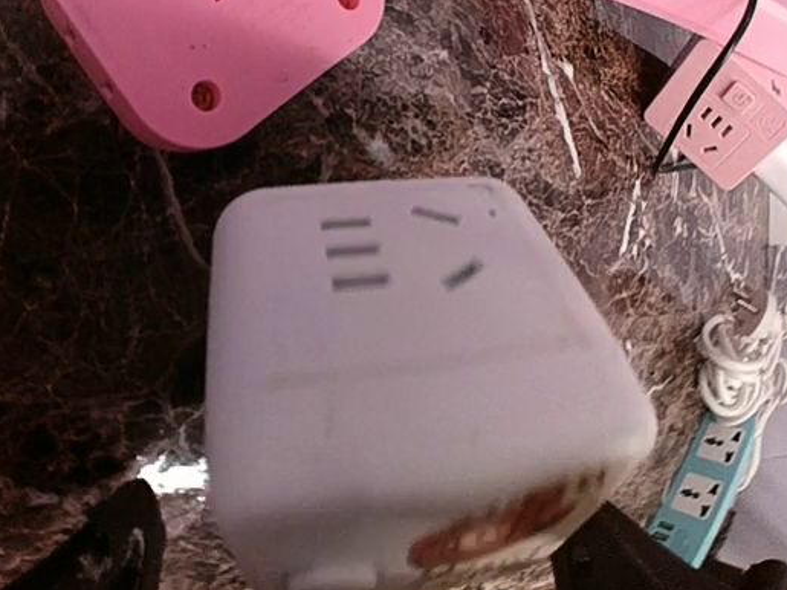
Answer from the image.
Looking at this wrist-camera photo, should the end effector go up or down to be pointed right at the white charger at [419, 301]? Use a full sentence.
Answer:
Judging by the wrist camera, the tool tip reaches alignment with the white charger at [419, 301] by moving up.
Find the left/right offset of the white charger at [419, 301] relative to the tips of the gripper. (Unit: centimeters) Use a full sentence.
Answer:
Lining my fingers up with the white charger at [419, 301] takes a sideways move of 0.8 centimetres to the right.
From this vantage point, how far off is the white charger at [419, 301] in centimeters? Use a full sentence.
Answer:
Seen from the camera, the white charger at [419, 301] lies at a depth of 8.2 centimetres.
